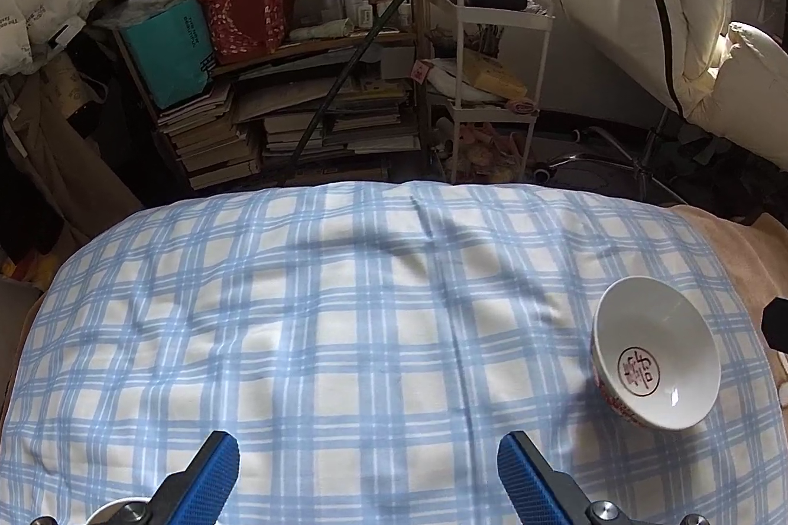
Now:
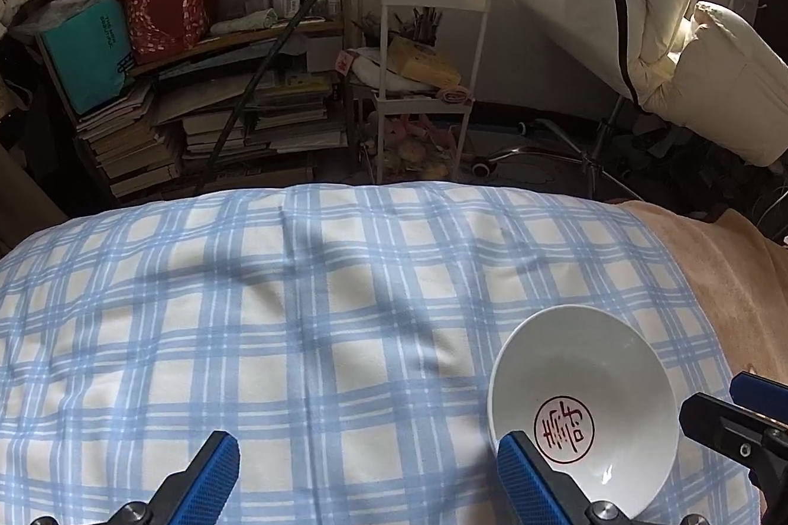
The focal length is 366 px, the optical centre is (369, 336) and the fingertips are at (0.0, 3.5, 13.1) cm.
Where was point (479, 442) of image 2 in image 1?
[581, 377]
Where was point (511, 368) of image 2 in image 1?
[604, 317]
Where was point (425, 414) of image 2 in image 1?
[544, 352]
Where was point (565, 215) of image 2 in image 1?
[628, 215]
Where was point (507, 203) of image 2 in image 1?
[584, 204]
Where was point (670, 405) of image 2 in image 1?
[715, 361]
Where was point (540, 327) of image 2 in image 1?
[621, 291]
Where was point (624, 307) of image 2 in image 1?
[676, 287]
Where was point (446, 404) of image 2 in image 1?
[558, 347]
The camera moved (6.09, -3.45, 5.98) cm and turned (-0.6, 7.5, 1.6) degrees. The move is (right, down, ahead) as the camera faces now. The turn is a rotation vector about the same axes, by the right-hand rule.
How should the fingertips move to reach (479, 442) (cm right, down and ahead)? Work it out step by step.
Match in image 1: (581, 377)
Lens distortion: significant, but it mostly cancels in the depth
Corrected for the turn = (581, 377) rotated by (0.6, -7.5, -1.6) degrees = (522, 366)
Shift in y = 366 - 442 = -76 px
Pixels from centre = 366 - 336 = 30 px
Depth = (focal length * move down - pixels from centre * move ahead) / shift = (366 * (-3.45) - 30 * 5.98) / (-76) = (-1262.7 - 179.4) / (-76) = -1442.1 / (-76) = 19.0 cm
Right of the camera: about 6.1 cm
Down from the camera: about 5.8 cm
From the fingertips = (right, down, depth) - fingertips = (6.1, 5.8, 19.0) - (0.0, 3.5, 13.1) = (6.1, 2.3, 5.9) cm
Between the fingers? no
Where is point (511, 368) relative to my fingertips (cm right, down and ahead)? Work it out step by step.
Match in image 1: (604, 317)
Lens distortion: too large to triangulate
Estimated depth: about 16.9 cm
Right of the camera: about 6.9 cm
Down from the camera: about 1.5 cm
From the fingertips = (right, down, depth) - fingertips = (6.9, 1.5, 16.9) - (0.0, 3.5, 13.1) = (6.9, -2.0, 3.8) cm
Between the fingers? no
